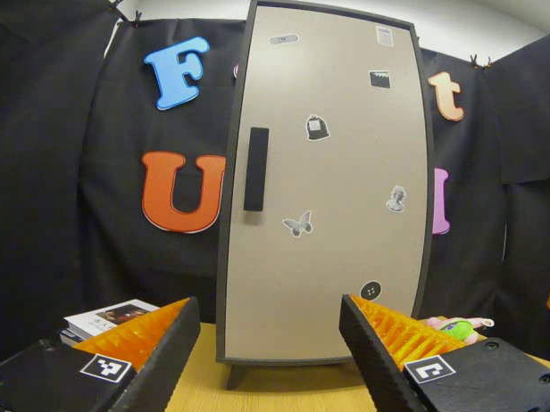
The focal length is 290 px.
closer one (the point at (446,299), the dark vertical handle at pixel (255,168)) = dark vertical handle at pixel (255,168)
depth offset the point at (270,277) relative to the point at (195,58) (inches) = -19.3
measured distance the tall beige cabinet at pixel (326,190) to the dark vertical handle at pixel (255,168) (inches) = 4.9
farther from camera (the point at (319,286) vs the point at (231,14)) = point at (231,14)
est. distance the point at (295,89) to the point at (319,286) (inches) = 15.5
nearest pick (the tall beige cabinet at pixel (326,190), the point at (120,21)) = tall beige cabinet at pixel (326,190)
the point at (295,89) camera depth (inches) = 18.3
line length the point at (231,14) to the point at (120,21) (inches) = 22.5
